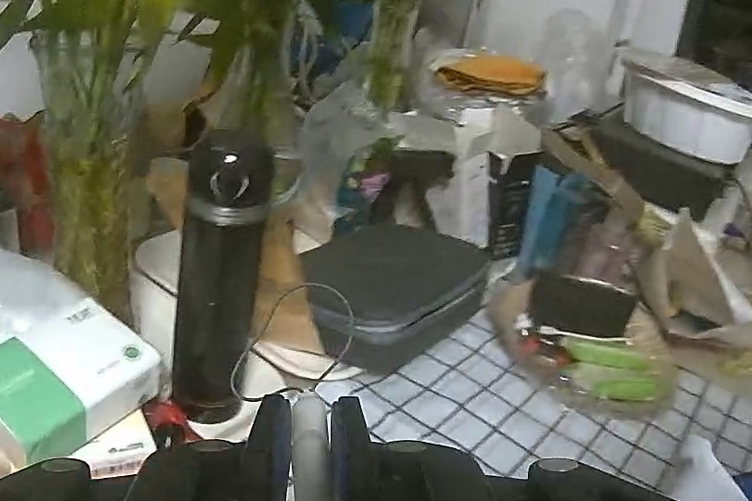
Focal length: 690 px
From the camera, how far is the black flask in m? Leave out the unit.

0.475

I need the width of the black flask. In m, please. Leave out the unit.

0.060

